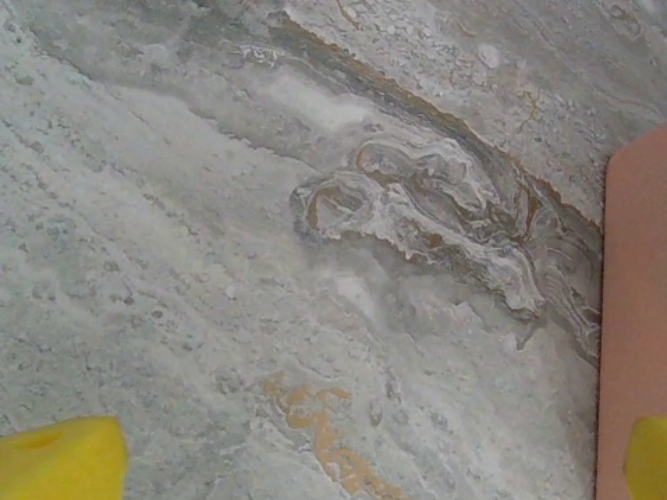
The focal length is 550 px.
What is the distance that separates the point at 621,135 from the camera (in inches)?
9.45

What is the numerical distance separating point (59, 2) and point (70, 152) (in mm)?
45

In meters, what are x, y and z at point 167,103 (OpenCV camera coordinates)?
(-0.049, -0.043, 0.165)

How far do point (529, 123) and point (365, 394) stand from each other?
12.9 cm

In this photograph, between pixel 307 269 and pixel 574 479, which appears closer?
pixel 307 269

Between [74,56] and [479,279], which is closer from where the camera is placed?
[74,56]

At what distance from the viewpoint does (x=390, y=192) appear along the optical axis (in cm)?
18.8

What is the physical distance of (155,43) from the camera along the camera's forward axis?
0.545 feet

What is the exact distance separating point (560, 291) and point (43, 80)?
189 millimetres

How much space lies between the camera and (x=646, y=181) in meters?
0.203

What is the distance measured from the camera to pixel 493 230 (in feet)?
0.665

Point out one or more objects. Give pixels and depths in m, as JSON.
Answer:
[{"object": "bare grey marble counter", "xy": [263, 258], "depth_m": 0.168}]

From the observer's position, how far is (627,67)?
0.821 feet

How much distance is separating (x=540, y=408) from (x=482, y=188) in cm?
8.4

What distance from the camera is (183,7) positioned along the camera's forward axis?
0.171 m

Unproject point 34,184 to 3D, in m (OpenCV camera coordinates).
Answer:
(-0.079, -0.017, 0.148)

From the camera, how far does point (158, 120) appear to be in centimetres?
16.3

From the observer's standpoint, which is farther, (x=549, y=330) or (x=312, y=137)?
(x=549, y=330)
